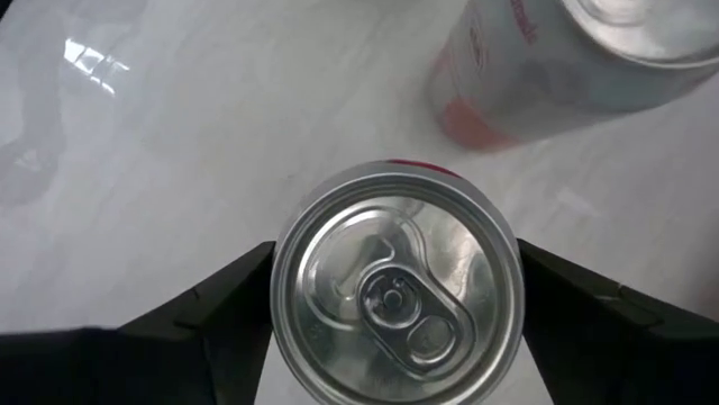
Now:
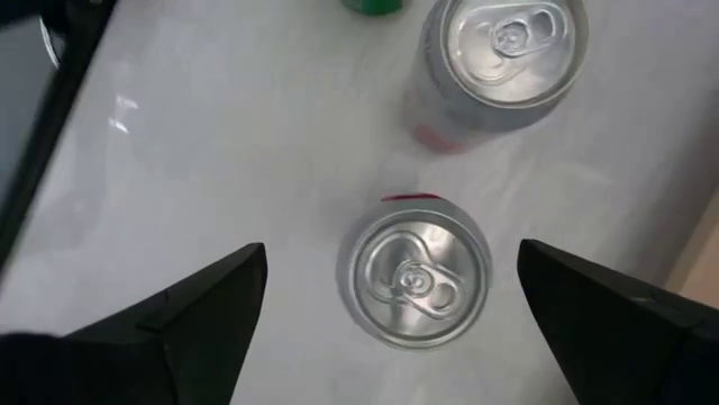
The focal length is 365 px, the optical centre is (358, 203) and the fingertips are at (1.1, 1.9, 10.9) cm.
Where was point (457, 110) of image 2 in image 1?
[545, 64]
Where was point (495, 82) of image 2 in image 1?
[622, 20]
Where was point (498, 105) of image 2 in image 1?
[621, 57]
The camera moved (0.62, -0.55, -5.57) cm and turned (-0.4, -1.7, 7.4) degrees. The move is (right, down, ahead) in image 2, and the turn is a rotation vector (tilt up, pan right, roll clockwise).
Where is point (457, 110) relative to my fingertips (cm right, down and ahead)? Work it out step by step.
In image 1: (545, 64)
Lens distortion: small
Corrected for the turn = (545, 64) rotated by (0.4, 1.7, -7.4) degrees = (539, 35)
Disparity in x = 539 − 457 = 82 px
Pixels from centre = 539 − 358 = 181 px
Depth = (focal length × move right − pixels from centre × move ahead) / disparity = (365 × 0.62 − 181 × (-5.57)) / 82 = (226.3 − (-1008.17)) / 82 = 1234.47 / 82 = 15.1 cm
Right of the camera = (x − centre x) × depth / focal length = (457 − 358) × 15.1 / 365 = 4.1 cm
Down from the camera = (y − centre y) × depth / focal length = (110 − 203) × 15.1 / 365 = -3.8 cm
Offset = (right, down, depth) − fingertips = (4.1, -3.8, 15.1) − (1.1, 1.9, 10.9) = (3.0, -5.7, 4.2) cm
Between the fingers? no
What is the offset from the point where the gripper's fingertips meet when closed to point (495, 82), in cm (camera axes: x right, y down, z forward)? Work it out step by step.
In image 1: (622, 20)
Lens distortion: small
Corrected for the turn = (622, 20) rotated by (0.4, 1.7, -7.4) degrees = (613, -21)
Disparity in x = 613 − 495 = 118 px
Pixels from centre = 613 − 358 = 255 px
Depth = (focal length × move right − pixels from centre × move ahead) / disparity = (365 × 0.62 − 255 × (-5.57)) / 118 = (226.3 − (-1420.35)) / 118 = 1646.65 / 118 = 14.0 cm
Right of the camera = (x − centre x) × depth / focal length = (495 − 358) × 14.0 / 365 = 5.3 cm
Down from the camera = (y − centre y) × depth / focal length = (82 − 203) × 14.0 / 365 = -4.6 cm
Offset = (right, down, depth) − fingertips = (5.3, -4.6, 14.0) − (1.1, 1.9, 10.9) = (4.2, -6.5, 3.1) cm
Between the fingers? no
